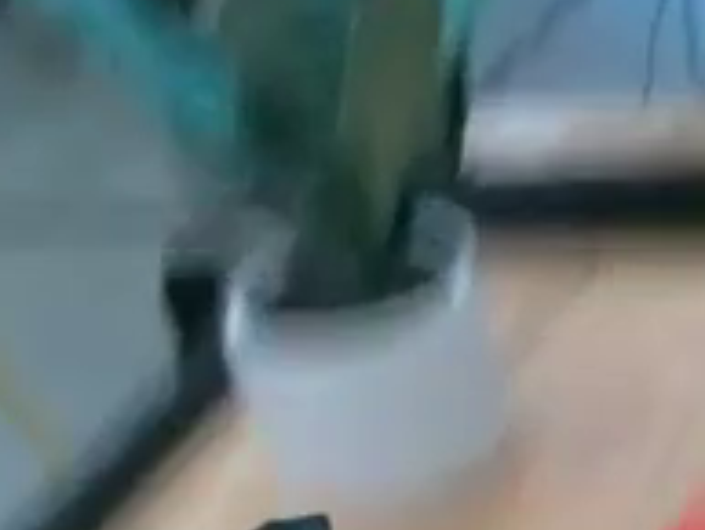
1. Say which is nearer to the lens: the spot at pixel (x=195, y=319) or the spot at pixel (x=253, y=396).
Options: the spot at pixel (x=195, y=319) | the spot at pixel (x=253, y=396)
the spot at pixel (x=253, y=396)
2. I want the one farther from the camera, the spot at pixel (x=560, y=392) or the spot at pixel (x=217, y=341).
Options: the spot at pixel (x=217, y=341) | the spot at pixel (x=560, y=392)
the spot at pixel (x=217, y=341)
3. How far does the camera sit from the spot at pixel (x=564, y=140)?
Options: 42.7 inches | 16.1 inches | 26.2 inches | 69.6 inches
26.2 inches
4. what is distance of the spot at pixel (x=217, y=374) to the camera
Options: 21.6 inches | 45.3 inches | 10.3 inches
21.6 inches
